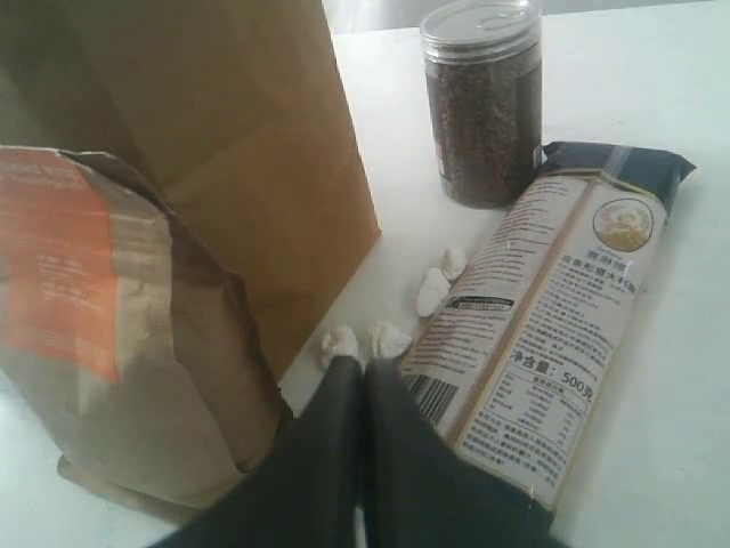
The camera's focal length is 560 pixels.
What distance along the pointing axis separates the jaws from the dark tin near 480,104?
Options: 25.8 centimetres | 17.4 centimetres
25.8 centimetres

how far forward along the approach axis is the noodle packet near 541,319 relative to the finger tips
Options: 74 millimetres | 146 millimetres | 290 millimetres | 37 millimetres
146 millimetres

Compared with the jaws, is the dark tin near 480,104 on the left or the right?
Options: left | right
right

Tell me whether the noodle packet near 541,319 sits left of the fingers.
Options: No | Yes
No

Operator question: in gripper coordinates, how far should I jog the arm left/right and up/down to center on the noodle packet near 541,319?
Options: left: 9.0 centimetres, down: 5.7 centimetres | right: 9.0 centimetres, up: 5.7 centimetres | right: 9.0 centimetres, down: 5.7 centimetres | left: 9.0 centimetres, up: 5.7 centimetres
right: 9.0 centimetres, down: 5.7 centimetres

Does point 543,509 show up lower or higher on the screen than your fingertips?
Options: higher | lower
lower

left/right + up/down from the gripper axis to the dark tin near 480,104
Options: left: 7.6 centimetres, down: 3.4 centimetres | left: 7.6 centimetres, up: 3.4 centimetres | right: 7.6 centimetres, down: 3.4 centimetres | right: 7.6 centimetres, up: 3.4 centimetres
right: 7.6 centimetres, up: 3.4 centimetres

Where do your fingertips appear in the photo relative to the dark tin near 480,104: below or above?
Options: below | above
below

